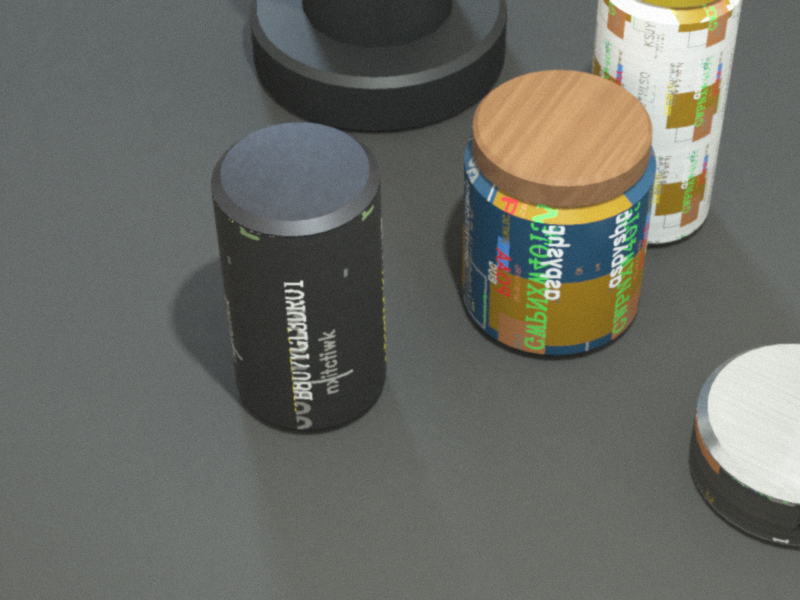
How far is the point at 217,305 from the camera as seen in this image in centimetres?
76.8

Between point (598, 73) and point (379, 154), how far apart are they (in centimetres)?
14.4

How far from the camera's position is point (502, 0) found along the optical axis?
874 millimetres

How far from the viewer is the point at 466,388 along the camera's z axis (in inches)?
28.73

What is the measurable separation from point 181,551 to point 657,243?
274 mm

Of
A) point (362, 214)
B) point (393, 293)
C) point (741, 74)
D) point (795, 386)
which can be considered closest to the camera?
point (362, 214)

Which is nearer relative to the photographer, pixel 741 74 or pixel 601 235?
pixel 601 235

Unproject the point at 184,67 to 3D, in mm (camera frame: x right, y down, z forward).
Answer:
(-115, -124, 892)

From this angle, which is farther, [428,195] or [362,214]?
[428,195]

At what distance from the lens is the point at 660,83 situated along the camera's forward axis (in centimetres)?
71.6

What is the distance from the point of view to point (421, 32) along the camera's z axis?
847 millimetres

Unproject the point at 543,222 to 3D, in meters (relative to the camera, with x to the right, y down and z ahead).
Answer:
(0.058, -0.032, 0.680)

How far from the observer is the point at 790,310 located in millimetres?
760

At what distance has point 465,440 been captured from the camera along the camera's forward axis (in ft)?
2.327

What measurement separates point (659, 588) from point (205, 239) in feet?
0.921

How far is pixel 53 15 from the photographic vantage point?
927 millimetres

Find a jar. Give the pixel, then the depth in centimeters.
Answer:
(557, 211), 67.9 centimeters

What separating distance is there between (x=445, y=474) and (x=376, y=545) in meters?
0.046
